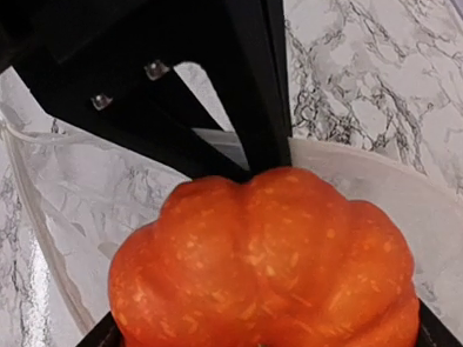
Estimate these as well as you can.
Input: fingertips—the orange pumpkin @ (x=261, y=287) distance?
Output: 1.1 in.
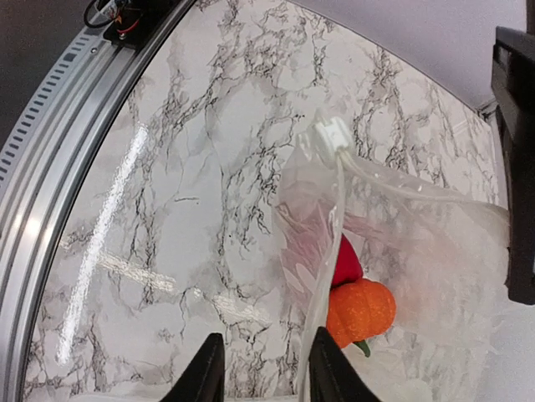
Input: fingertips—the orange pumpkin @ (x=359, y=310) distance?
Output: 6.5 in.
